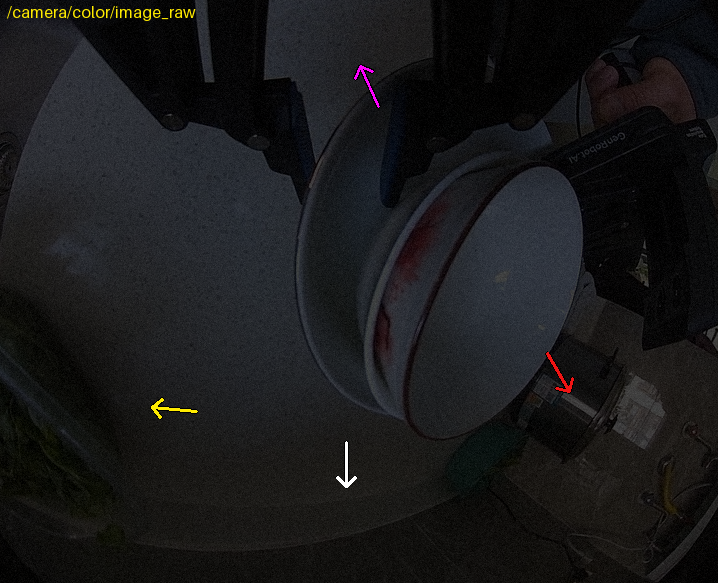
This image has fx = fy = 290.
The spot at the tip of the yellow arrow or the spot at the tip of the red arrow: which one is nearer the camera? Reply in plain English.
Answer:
I'd say the spot at the tip of the yellow arrow.
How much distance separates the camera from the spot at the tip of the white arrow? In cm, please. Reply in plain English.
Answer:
Approximately 35.7 centimetres.
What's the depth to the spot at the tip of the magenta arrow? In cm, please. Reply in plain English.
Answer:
It's roughly 15.9 centimetres from the lens.
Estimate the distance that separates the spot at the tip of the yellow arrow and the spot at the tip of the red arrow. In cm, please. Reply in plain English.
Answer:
Looks like 60.1 centimetres.
